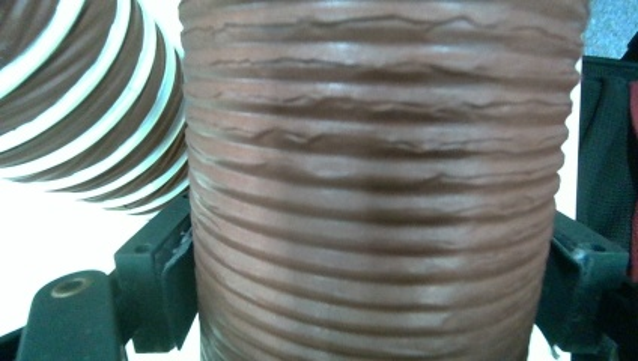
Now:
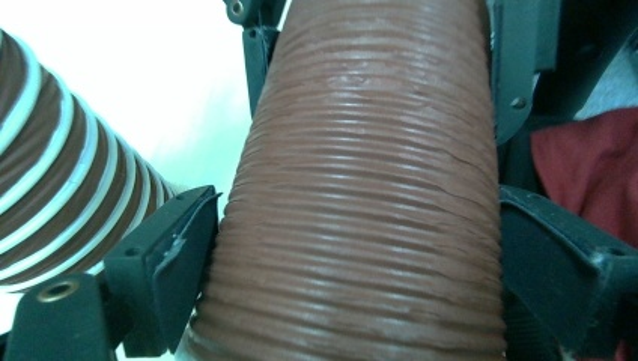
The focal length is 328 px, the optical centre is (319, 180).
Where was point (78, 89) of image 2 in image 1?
out of view
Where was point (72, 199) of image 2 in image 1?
[132, 109]
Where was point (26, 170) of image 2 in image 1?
[84, 70]
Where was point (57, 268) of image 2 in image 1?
[116, 181]
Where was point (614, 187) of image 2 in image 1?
out of view
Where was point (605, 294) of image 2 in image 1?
on the gripper
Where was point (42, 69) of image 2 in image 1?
out of view
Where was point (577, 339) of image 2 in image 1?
on the gripper
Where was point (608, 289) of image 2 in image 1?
on the gripper
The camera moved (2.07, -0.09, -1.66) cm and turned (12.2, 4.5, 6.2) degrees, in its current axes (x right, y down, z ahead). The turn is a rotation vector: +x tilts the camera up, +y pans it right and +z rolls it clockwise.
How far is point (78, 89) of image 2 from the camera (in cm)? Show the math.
Match in image 1: out of view, so can't triangulate
Depth by eye ≈ 27.1 cm
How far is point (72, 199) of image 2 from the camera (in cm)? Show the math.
Match in image 1: (132, 109)
Lens distortion: small
Without the rotation = (132, 109) rotated by (-12.2, -4.5, -6.2) degrees = (97, 201)
Shift in x = 97 − 72 = 25 px
Pixels from centre = 97 − 319 = -222 px
Depth = (focal length × move right − pixels from centre × move ahead) / shift = (328 × 2.07 − (-222) × (-1.66)) / 25 = (678.96 − 368.52) / 25 = 310.44 / 25 = 12.4 cm
